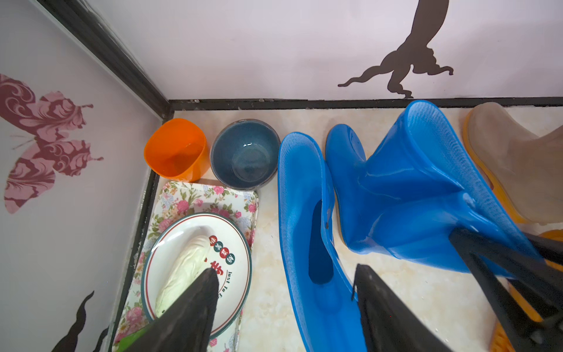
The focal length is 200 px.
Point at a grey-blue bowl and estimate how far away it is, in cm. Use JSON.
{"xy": [245, 153], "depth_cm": 42.8}
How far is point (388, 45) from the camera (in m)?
0.387
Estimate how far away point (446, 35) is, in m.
0.369
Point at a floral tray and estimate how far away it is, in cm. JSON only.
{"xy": [198, 195], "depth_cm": 41.6}
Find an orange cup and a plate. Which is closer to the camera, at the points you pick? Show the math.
Orange cup: pixel (176, 149), depth ≈ 42.8 cm
Plate: pixel (240, 274), depth ≈ 36.0 cm
Compare the depths: 36.0 < 42.8
Closer: plate
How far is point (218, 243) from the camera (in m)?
0.381
